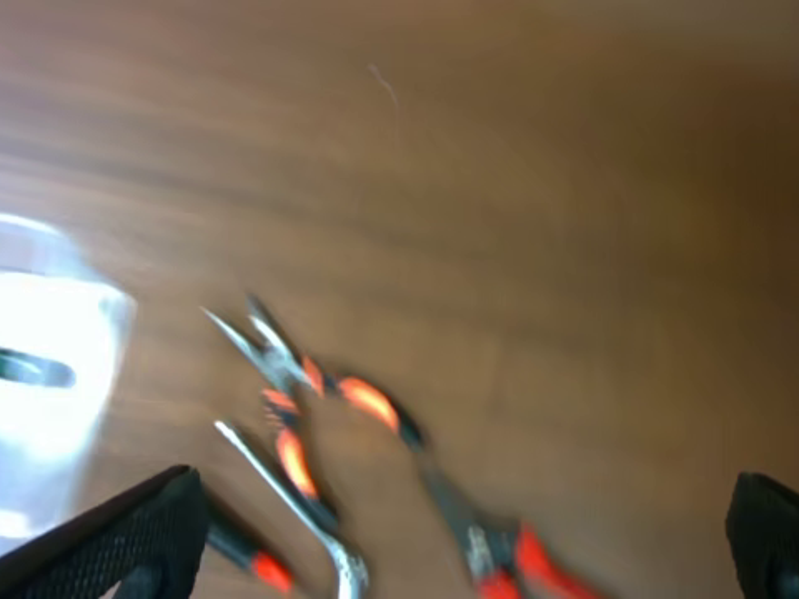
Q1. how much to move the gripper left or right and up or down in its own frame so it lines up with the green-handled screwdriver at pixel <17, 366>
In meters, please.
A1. left 0.28 m, down 0.11 m

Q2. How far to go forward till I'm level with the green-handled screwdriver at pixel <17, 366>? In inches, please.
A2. 8 in

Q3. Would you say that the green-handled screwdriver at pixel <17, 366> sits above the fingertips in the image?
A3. yes

